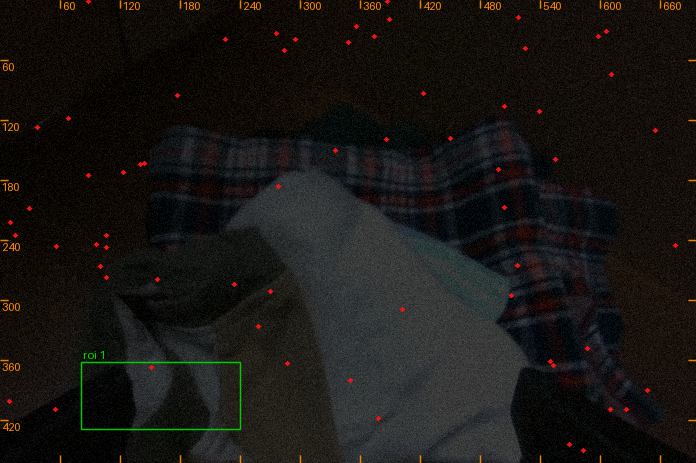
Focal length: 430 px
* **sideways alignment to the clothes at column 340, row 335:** Right 0.2 inches
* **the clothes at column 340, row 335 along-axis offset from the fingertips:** 1.8 inches
